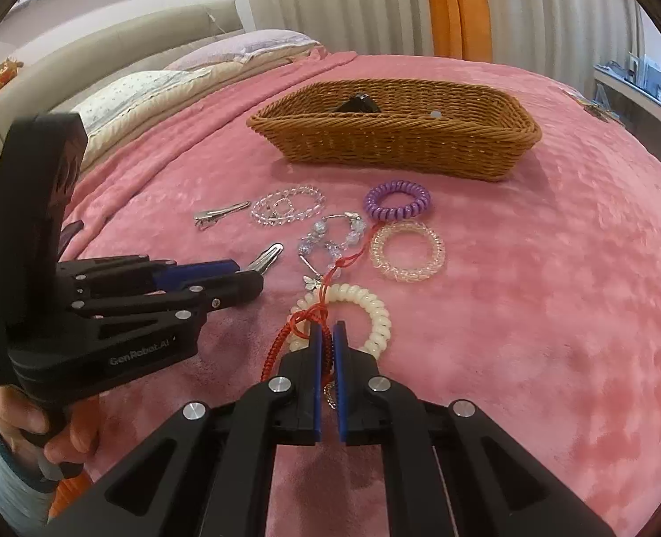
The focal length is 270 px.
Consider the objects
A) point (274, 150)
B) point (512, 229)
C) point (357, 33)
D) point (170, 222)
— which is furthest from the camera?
point (357, 33)

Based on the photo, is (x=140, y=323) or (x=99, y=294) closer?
(x=140, y=323)

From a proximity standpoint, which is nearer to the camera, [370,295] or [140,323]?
[140,323]

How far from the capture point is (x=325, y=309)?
0.468ft

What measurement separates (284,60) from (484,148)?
3.709ft

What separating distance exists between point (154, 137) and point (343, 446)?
67.1 cm

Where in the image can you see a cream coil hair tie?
[373,305]

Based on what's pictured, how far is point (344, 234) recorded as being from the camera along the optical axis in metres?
0.193

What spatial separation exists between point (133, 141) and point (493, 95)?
0.690 metres

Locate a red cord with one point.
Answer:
(302, 323)

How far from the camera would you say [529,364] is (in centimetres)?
10.6

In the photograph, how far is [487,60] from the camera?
1.226m

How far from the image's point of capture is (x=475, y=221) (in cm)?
18.2

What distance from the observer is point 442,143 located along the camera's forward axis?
0.195 m

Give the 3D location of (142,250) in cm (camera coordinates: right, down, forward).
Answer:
(-18.9, -1.8, 22.8)

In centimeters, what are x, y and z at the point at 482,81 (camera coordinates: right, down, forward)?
(42.1, -51.3, 53.5)

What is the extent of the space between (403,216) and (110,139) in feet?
2.111

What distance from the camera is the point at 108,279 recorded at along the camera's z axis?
0.397 feet

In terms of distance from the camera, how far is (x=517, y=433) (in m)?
0.086
